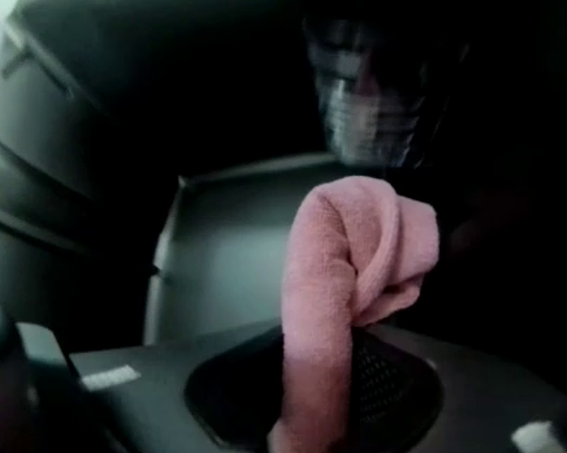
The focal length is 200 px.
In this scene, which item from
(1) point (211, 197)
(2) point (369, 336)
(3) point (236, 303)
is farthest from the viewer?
(1) point (211, 197)

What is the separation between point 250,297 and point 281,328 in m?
0.116

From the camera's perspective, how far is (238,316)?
18.5cm

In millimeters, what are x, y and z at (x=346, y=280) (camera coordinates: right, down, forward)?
(25, 22, 76)

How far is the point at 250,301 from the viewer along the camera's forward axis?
7.36 inches

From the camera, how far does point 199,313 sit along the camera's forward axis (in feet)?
0.657

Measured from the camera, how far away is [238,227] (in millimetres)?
220

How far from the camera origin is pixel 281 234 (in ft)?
0.654

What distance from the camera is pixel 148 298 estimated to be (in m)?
0.226

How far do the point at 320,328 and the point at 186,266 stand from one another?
0.202m

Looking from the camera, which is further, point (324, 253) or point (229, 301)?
point (229, 301)

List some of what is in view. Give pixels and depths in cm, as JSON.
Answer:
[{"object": "pale grey panel", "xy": [228, 236], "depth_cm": 21.9}]

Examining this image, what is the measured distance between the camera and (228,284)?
0.200 meters

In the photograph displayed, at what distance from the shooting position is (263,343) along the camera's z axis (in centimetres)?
7.0

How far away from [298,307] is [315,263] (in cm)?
1.8

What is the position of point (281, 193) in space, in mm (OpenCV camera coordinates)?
(-3, -37, 216)

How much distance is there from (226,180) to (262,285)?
14.0cm
